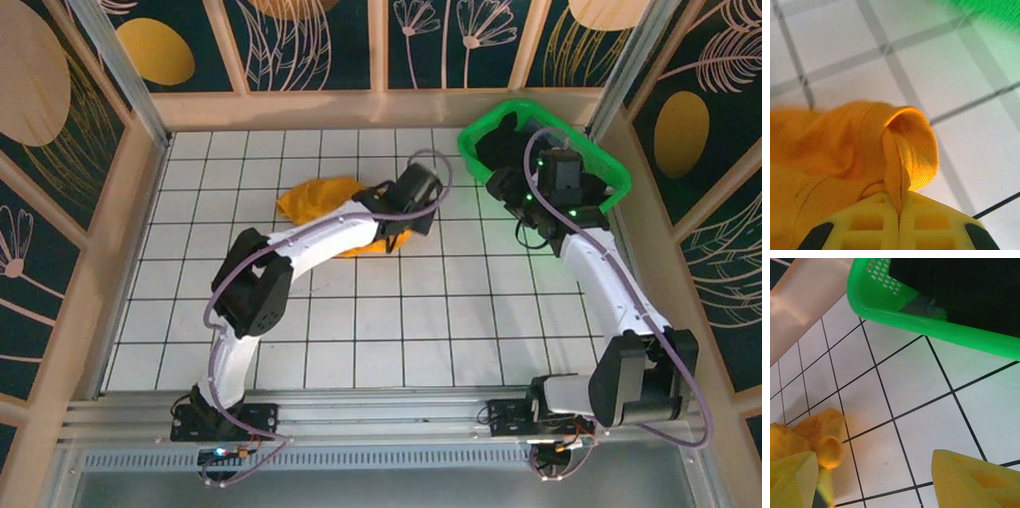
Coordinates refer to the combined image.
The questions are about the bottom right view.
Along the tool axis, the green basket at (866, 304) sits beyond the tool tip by 22.7cm.
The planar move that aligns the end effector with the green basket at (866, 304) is 0.8cm to the left and 4.7cm up.
